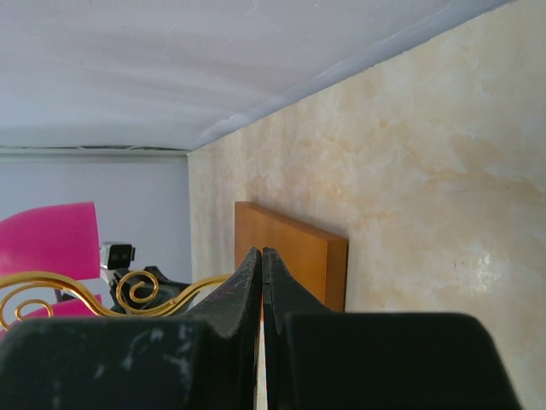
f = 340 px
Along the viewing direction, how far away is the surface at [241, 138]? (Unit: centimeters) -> The depth is 46.2 cm.
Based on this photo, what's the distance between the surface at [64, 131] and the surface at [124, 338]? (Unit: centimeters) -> Close to 67.1 cm.
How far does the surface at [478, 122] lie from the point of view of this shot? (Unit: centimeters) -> The surface at [478, 122] sits about 15.9 cm away.
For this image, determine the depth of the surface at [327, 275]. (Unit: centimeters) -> Depth: 24.8 cm.
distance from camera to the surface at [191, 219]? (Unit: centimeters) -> Its depth is about 80.0 cm.
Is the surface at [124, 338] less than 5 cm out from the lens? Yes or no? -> yes
